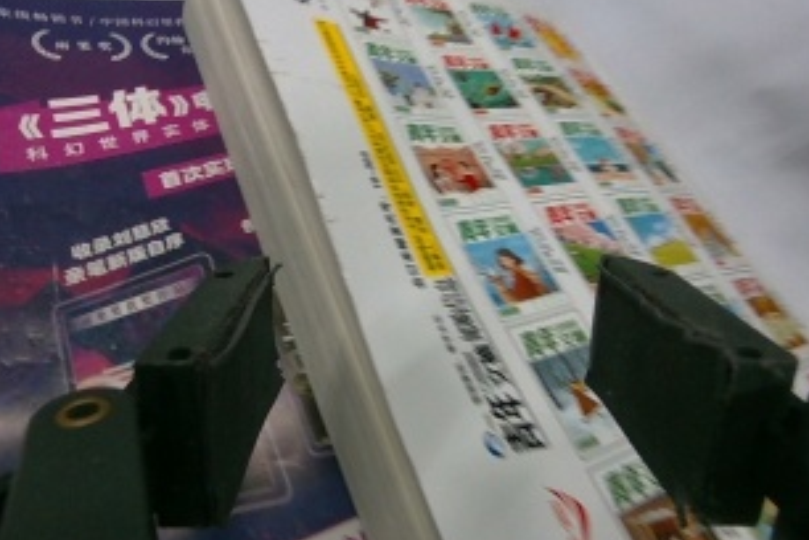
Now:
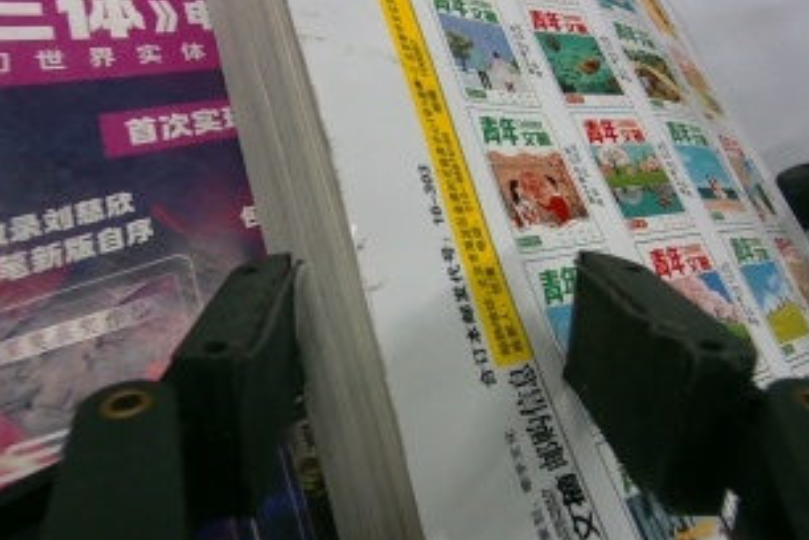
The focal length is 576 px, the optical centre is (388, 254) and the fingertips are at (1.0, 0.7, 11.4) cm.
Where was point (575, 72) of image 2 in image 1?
[480, 94]
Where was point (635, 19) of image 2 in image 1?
[534, 53]
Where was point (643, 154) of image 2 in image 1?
[538, 145]
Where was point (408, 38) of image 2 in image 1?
[349, 73]
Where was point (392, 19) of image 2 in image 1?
[337, 62]
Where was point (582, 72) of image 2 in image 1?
[486, 94]
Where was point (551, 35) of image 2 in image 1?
[459, 71]
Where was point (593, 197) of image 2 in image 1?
[497, 174]
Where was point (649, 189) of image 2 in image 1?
[543, 168]
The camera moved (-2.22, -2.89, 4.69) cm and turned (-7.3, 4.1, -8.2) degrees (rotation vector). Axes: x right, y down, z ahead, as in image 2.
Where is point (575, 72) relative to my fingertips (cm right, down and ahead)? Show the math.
Match in image 1: (480, 94)
Lens distortion: small
With the camera's turn undone = (480, 94) rotated by (7.3, -4.1, 8.2) degrees = (469, 27)
Parallax in x = 469 − 575 = -106 px
Pixels from centre = 469 − 388 = 81 px
Depth = (focal length × move right − pixels from centre × move ahead) / parallax = (576 × (-2.22) − 81 × 4.69) / (-106) = (-1278.72 − 379.89) / (-106) = -1658.61 / (-106) = 15.6 cm
Right of the camera = (x − centre x) × depth / focal length = (575 − 388) × 15.6 / 576 = 5.1 cm
Down from the camera = (y − centre y) × depth / focal length = (72 − 254) × 15.6 / 576 = -4.9 cm
From the fingertips = (right, down, depth) − fingertips = (5.1, -4.9, 15.6) − (1.0, 0.7, 11.4) = (4.1, -5.6, 4.2) cm
Between the fingers? no
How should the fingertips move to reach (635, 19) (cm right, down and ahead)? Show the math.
Match in image 1: (534, 53)
Lens distortion: small
With the camera's turn undone = (534, 53) rotated by (7.3, -4.1, 8.2) degrees = (531, -8)
Parallax in x = 531 − 635 = -104 px
Pixels from centre = 531 − 388 = 143 px
Depth = (focal length × move right − pixels from centre × move ahead) / parallax = (576 × (-2.22) − 143 × 4.69) / (-104) = (-1278.72 − 670.67) / (-104) = -1949.39 / (-104) = 18.7 cm
Right of the camera = (x − centre x) × depth / focal length = (635 − 388) × 18.7 / 576 = 8.0 cm
Down from the camera = (y − centre y) × depth / focal length = (19 − 254) × 18.7 / 576 = -7.6 cm
From the fingertips = (right, down, depth) − fingertips = (8.0, -7.6, 18.7) − (1.0, 0.7, 11.4) = (7.0, -8.3, 7.3) cm
Between the fingers? no
